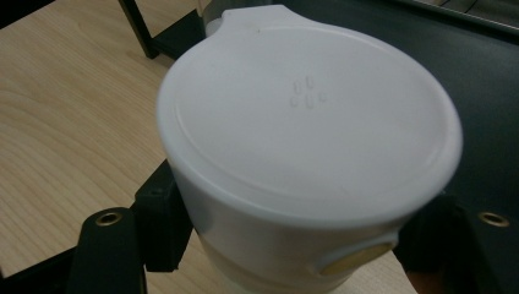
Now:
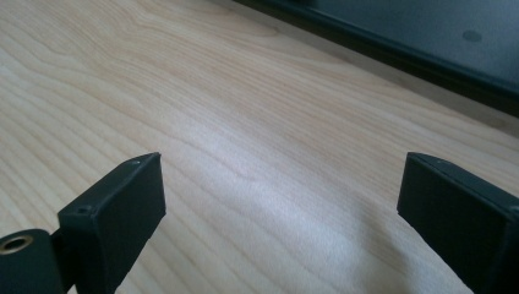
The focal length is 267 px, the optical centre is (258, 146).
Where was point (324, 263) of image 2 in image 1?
out of view
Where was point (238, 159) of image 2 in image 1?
out of view
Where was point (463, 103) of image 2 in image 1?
out of view
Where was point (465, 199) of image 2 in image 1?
on the gripper
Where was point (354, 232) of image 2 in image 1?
out of view
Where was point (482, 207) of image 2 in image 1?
on the gripper
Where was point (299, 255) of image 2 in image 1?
out of view
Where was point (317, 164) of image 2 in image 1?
out of view
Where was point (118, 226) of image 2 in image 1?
on the gripper
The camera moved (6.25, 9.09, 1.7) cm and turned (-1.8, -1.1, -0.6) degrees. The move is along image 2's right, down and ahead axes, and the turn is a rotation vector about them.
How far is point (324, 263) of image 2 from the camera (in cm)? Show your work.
In image 1: out of view, so can't triangulate
Depth: about 10.4 cm
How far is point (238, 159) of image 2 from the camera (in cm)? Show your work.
In image 1: out of view, so can't triangulate
Depth: about 12.9 cm
